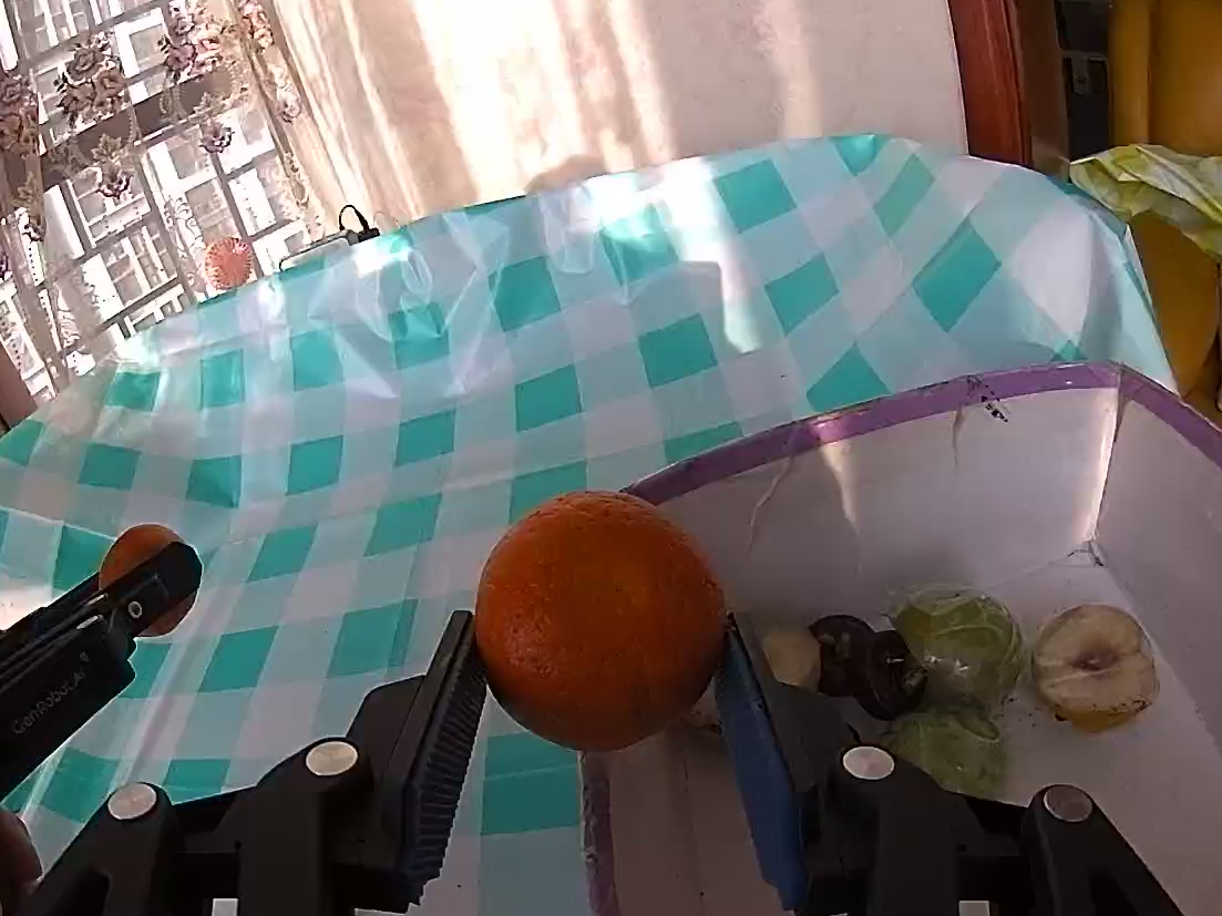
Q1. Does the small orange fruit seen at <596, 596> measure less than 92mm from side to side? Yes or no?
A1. yes

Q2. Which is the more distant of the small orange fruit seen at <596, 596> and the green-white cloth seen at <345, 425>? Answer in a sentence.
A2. My answer is the green-white cloth.

